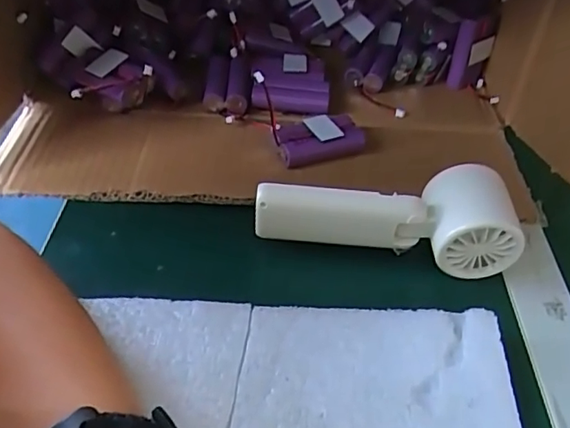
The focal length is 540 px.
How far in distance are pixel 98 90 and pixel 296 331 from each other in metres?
0.251

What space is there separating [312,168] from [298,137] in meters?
0.029

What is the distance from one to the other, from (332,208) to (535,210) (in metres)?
0.170

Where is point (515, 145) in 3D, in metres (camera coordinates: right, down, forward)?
(0.193, -0.058, 0.444)

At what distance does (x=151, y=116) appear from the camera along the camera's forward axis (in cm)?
45.7

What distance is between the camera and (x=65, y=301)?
0.266m

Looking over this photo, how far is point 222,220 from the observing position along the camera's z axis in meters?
0.381

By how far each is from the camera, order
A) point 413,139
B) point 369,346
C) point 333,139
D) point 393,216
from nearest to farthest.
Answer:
point 369,346, point 393,216, point 333,139, point 413,139

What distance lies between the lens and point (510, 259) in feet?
1.103

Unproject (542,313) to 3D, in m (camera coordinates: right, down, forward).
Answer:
(0.161, 0.062, 0.331)

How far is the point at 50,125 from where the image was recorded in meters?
0.449

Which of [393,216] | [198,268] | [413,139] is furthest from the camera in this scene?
[413,139]

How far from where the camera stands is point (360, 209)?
1.070 ft

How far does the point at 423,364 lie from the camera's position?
0.939 ft

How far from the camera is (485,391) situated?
0.273 metres

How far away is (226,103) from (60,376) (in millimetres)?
273

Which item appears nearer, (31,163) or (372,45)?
(31,163)

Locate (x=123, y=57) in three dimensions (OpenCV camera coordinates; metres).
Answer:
(-0.126, -0.122, 0.430)

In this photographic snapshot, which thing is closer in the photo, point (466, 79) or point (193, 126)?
point (193, 126)

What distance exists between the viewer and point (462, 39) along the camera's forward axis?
47.8 centimetres

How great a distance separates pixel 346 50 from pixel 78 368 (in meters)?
0.407

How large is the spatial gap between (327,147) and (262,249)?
96mm
